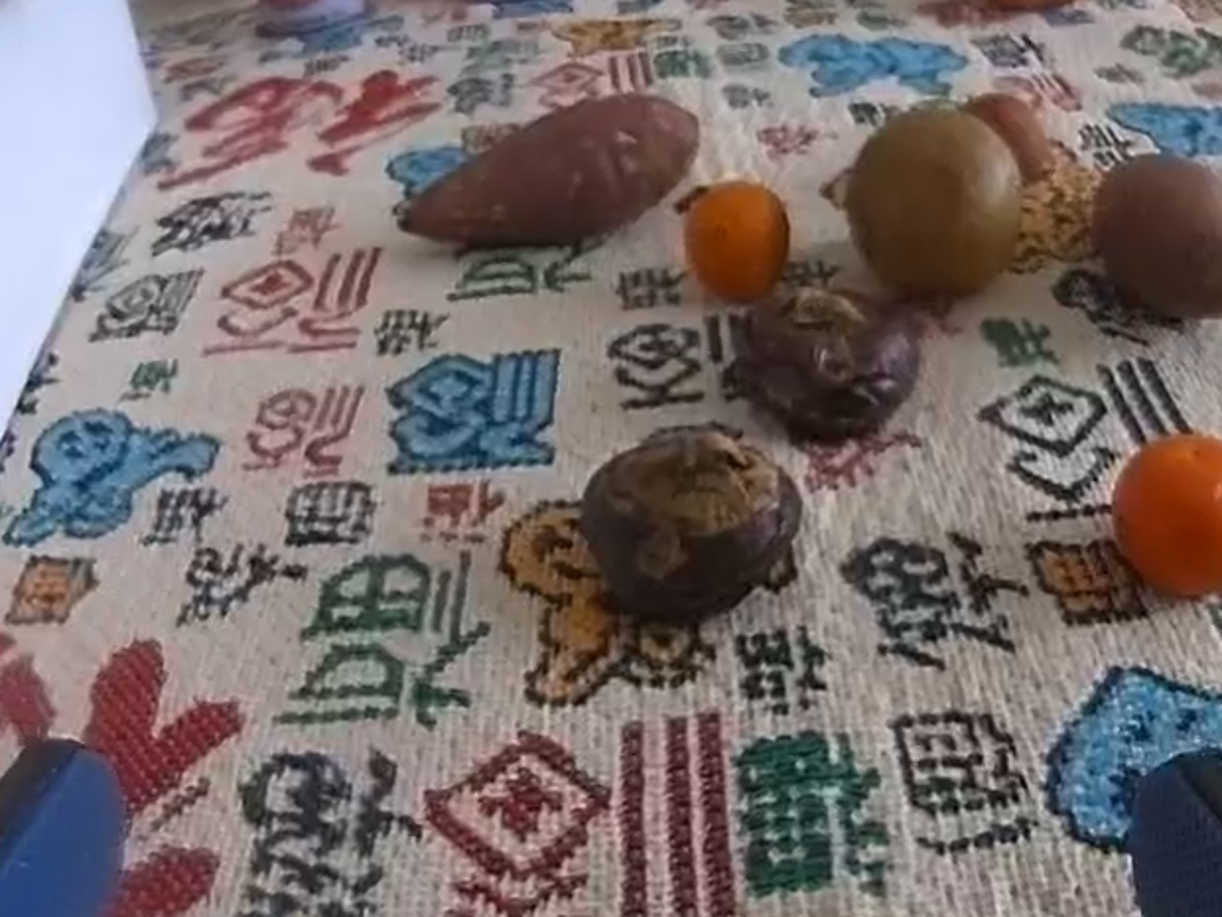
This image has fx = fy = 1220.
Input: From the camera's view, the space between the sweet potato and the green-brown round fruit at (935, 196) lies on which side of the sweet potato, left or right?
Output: Right.
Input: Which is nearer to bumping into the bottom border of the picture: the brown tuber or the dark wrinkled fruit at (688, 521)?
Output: The dark wrinkled fruit.
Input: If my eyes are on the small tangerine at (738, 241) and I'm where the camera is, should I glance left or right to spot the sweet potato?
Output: Left.
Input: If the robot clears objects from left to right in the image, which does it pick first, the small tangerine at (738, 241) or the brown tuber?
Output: The small tangerine.
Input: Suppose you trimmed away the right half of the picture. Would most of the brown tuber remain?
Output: No.
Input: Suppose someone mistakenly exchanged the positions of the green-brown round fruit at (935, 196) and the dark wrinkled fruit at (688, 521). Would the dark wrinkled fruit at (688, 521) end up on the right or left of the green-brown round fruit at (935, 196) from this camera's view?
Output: Right.
